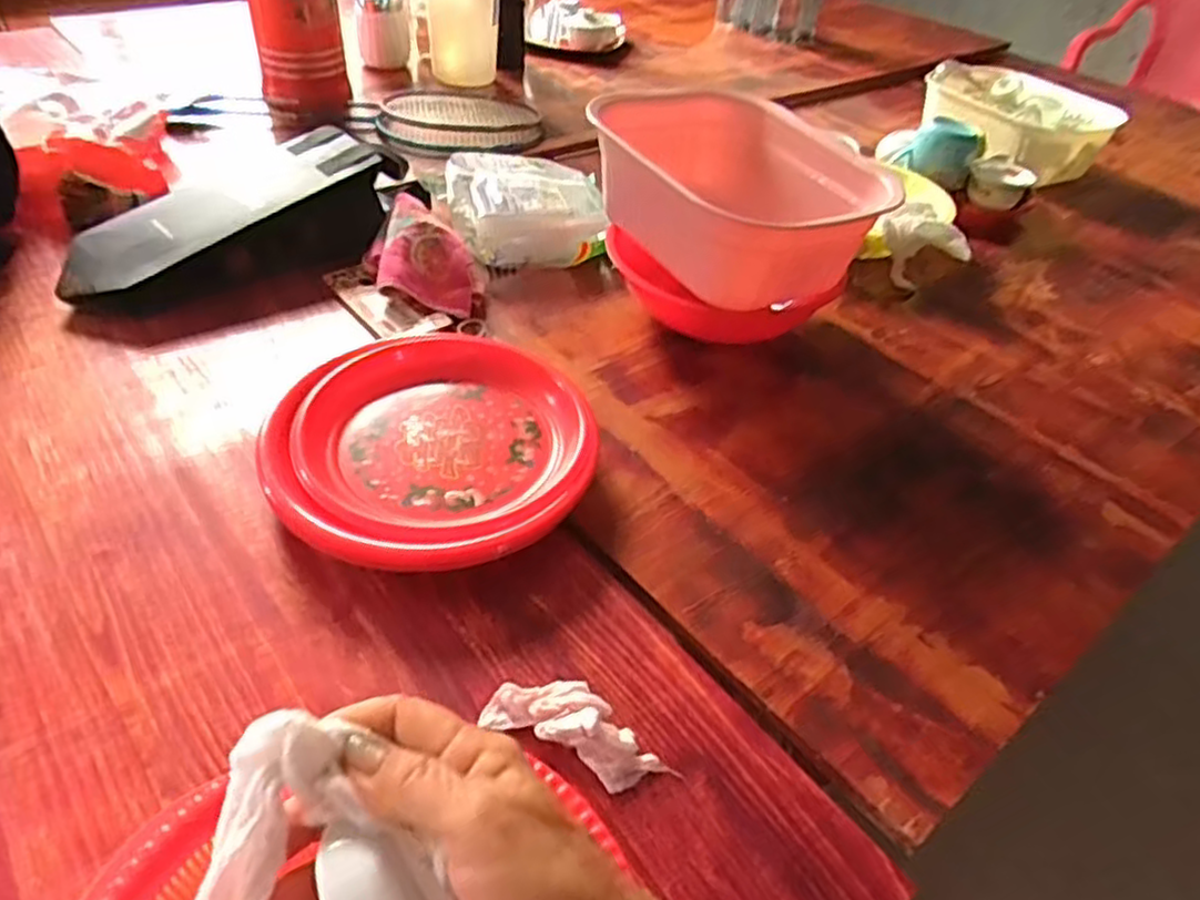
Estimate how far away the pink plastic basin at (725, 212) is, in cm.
82.2
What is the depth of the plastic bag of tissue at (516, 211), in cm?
95.3
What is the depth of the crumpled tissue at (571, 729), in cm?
49.8
